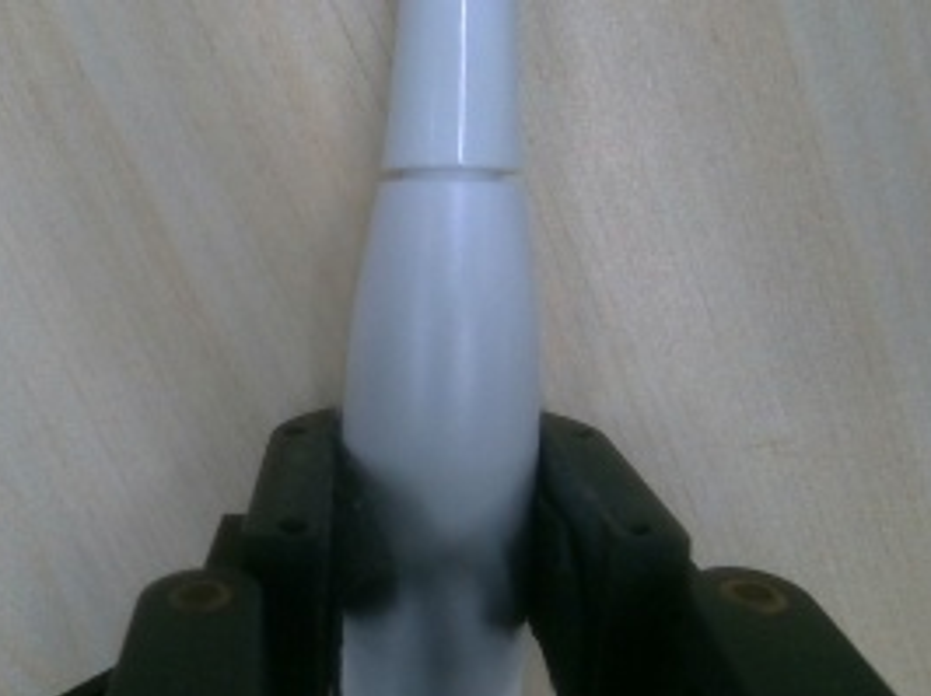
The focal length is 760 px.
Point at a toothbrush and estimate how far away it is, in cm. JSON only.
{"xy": [446, 368], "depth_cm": 8.0}
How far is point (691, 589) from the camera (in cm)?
7.2
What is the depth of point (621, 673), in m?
0.075
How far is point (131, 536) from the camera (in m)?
0.115
